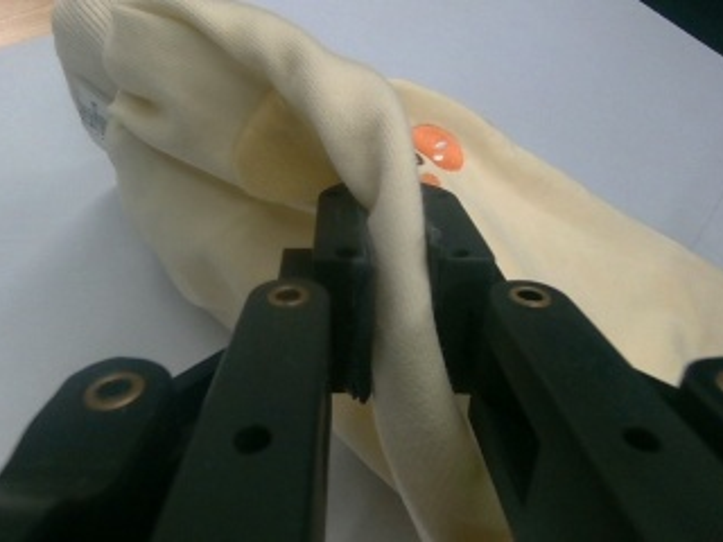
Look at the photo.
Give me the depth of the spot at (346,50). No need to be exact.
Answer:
Approx. 29 centimeters.
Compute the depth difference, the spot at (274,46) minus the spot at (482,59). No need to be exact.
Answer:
Approx. -22 centimeters.
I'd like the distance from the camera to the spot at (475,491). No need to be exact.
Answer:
Approx. 9 centimeters.
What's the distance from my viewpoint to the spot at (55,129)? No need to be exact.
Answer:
Approx. 21 centimeters.
